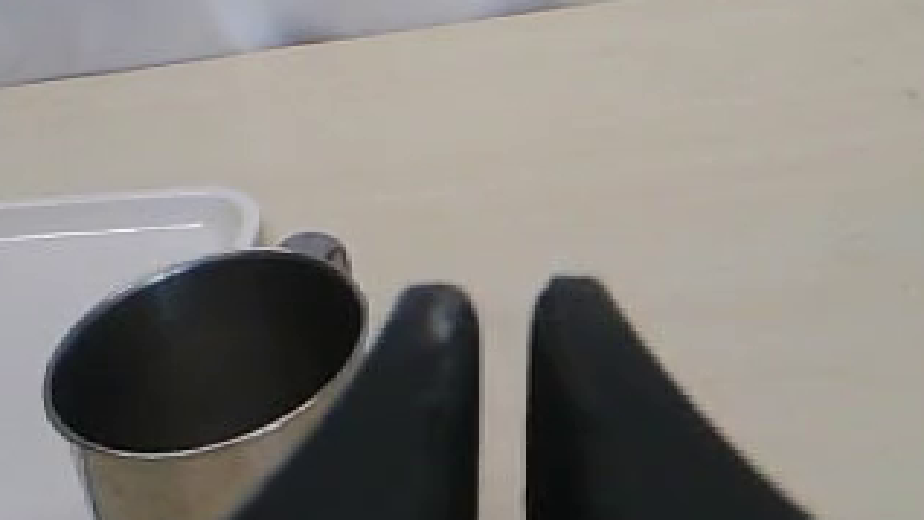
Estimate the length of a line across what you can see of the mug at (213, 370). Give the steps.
Actual size ≈ 8.6 cm
Edges: (85, 476), (346, 262)
Apparent size = √((346 − 85)² + (476 − 262)²) = 338 px
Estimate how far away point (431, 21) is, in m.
0.73
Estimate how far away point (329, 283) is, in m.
0.39
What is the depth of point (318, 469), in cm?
8.5
